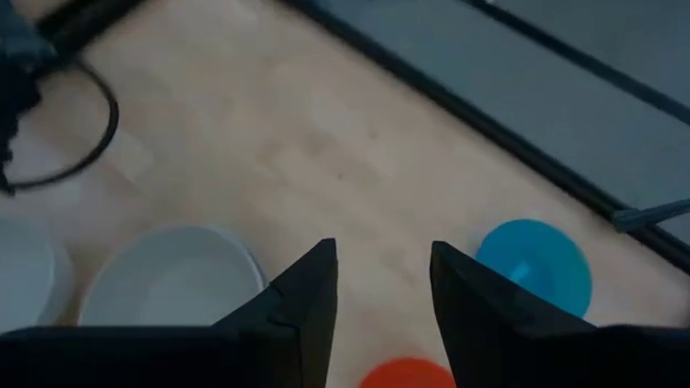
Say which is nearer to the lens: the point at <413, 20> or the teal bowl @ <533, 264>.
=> teal bowl @ <533, 264>
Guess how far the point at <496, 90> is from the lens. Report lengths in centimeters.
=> 134.1
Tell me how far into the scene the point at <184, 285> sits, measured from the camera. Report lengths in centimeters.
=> 39.6
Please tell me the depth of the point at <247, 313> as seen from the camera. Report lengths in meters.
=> 0.065
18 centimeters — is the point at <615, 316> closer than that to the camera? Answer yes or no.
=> No
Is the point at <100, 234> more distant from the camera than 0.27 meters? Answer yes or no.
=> Yes
